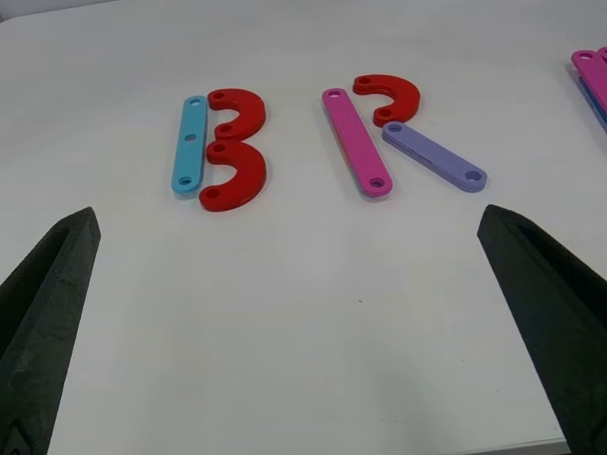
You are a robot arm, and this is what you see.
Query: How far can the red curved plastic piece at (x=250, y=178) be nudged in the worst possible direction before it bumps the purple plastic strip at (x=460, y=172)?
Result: About 8.7 centimeters.
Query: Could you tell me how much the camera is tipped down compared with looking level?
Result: About 46 deg.
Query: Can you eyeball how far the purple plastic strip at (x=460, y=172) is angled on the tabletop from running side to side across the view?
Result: About 53 deg.
